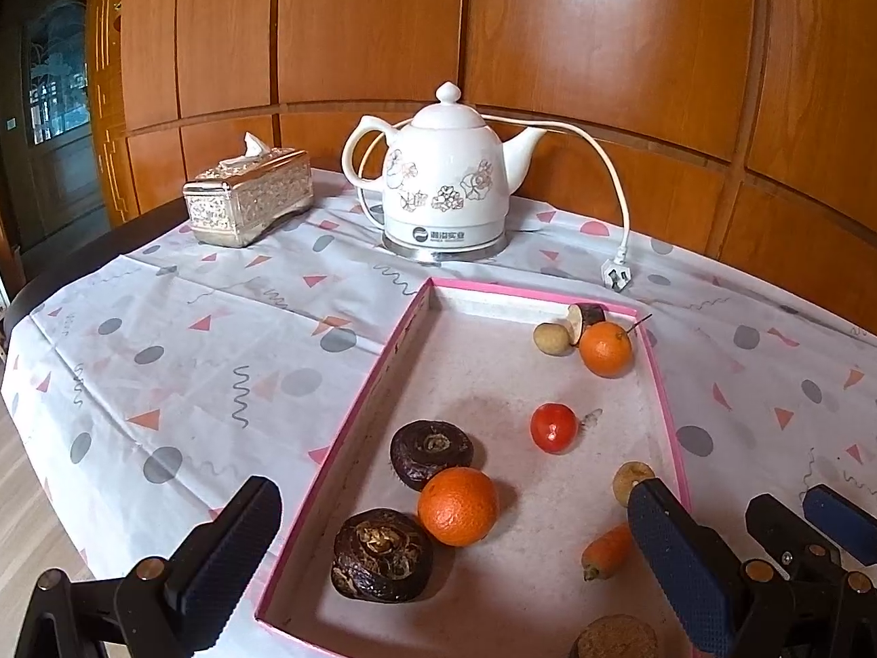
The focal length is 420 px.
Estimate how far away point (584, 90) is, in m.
0.429
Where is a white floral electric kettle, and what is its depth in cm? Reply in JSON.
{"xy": [444, 182], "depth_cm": 39.7}
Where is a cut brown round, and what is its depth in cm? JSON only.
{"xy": [617, 654], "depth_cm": 12.5}
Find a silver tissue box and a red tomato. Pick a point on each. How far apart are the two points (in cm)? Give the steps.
Silver tissue box: at (247, 199), depth ≈ 46.4 cm
Red tomato: at (554, 428), depth ≈ 23.4 cm
Offset in the image plane ≈ 40.4 cm
Depth offset = 46.4 - 23.4 = 23.0 cm
Straight-line distance = sqrt(offset in the image plane^2 + depth offset^2) = sqrt(40.4^2 + 23.0^2) = 46.5 cm
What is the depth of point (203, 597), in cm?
6.1
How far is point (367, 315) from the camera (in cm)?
35.6
